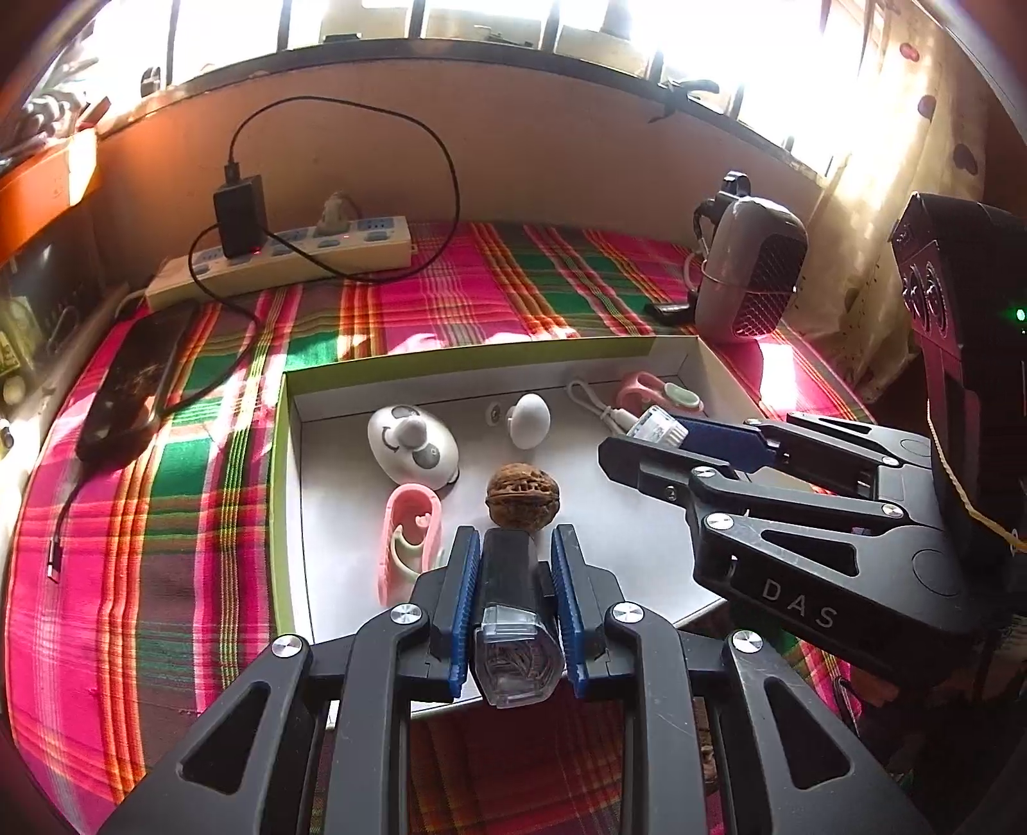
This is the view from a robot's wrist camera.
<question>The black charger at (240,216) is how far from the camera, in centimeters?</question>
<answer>23.2</answer>
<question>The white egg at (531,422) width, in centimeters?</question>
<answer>2.3</answer>
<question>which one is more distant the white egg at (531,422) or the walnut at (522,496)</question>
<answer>white egg</answer>
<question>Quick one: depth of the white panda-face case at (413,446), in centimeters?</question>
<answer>15.9</answer>
